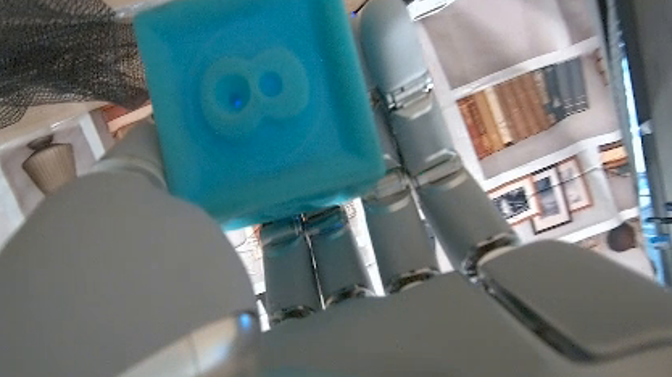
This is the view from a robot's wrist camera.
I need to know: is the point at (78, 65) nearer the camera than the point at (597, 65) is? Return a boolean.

True

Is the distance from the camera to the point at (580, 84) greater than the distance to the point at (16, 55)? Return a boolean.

True

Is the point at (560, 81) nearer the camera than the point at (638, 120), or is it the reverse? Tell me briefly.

Going with the point at (560, 81).

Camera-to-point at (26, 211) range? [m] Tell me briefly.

Approximately 0.475 meters.

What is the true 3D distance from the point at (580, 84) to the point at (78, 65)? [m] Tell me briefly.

approx 0.776 meters

